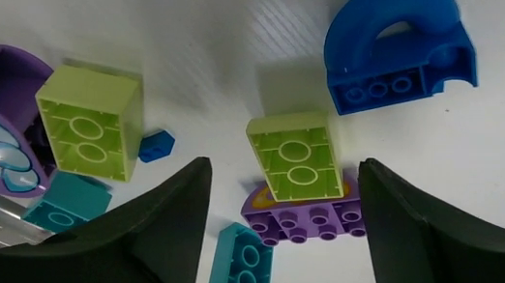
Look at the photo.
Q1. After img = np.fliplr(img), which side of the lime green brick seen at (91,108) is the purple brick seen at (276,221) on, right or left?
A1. Left

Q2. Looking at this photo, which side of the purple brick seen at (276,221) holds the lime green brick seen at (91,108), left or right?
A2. Left

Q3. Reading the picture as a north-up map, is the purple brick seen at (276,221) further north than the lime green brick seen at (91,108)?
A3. No

